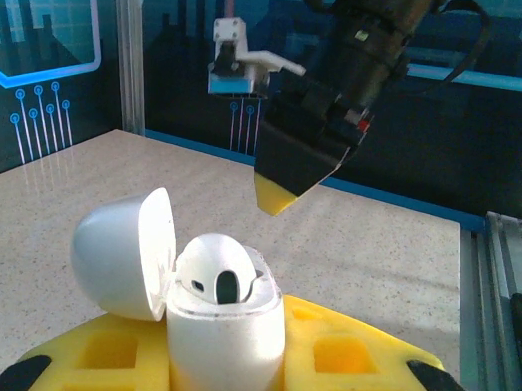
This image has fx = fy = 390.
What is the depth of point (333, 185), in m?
0.715
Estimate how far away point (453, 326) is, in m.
0.405
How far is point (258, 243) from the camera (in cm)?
52.4
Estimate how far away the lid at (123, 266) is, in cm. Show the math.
Actual span ~ 1.9 cm
Edges: (123, 199), (123, 316)
Span in the image = 316 - 199 = 117 px
Depth = focal length * actual span / span in the image = 390 * 1.9 / 117 = 6.3 cm
